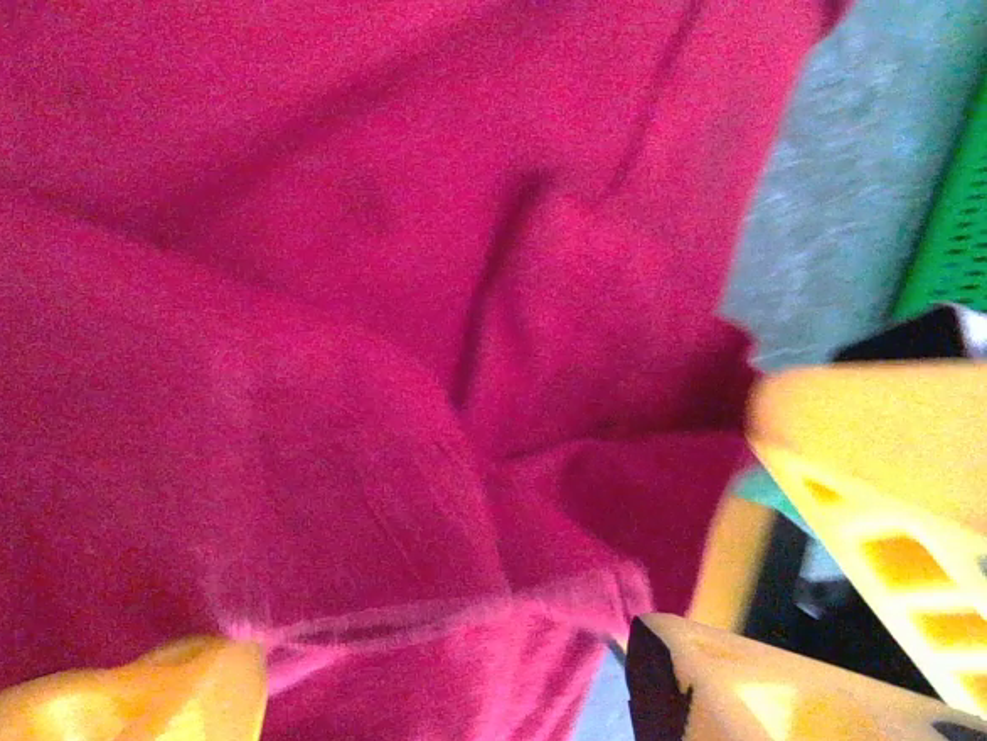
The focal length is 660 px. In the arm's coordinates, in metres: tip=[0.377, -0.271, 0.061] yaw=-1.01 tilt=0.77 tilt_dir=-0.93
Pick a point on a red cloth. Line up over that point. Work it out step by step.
Red cloth: pixel (319, 344)
Going straight down, the gripper lands at: (268, 517)
Error right in the picture ≈ 0.003 m
Error up in the picture ≈ 0.038 m
Picture right, in the arm's axes = (cos(yaw), sin(yaw)) = (cos(-1.01), sin(-1.01)) = (0.532, -0.847)
Picture up, in the arm's axes = (-sin(yaw), cos(yaw)) = (0.847, 0.532)
Move = error right × picture right + error up × picture up = 0.003 × (0.532, -0.847) + 0.038 × (0.847, 0.532) = (0.034, 0.018) m
New position = tip + move = (0.377, -0.271) + (0.034, 0.018) = (0.411, -0.253) m
Length of the move = √(0.034² + 0.018²) = 0.038 m
Lined up to begin with (within 0.02 m)? 0.038 ≥ 0.02, so no
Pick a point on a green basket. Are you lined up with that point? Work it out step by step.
Green basket: pixel (947, 270)
Going straight down, the gripper lands at: (268, 517)
Error right in the picture ≈ 0.368 m
Error up in the picture ≈ -0.003 m
Picture right, in the arm's axes = (cos(yaw), sin(yaw)) = (cos(-1.01), sin(-1.01)) = (0.532, -0.847)
Picture up, in the arm's axes = (-sin(yaw), cos(yaw)) = (0.847, 0.532)
Move = error right × picture right + error up × picture up = 0.368 × (0.532, -0.847) + (-0.003) × (0.847, 0.532) = (0.193, -0.313) m
New position = tip + move = (0.377, -0.271) + (0.193, -0.313) = (0.570, -0.584) m
Length of the move = √(0.193² + (-0.313)²) = 0.368 m
Lined up (within 0.02 m)? 0.368 ≥ 0.02, so no
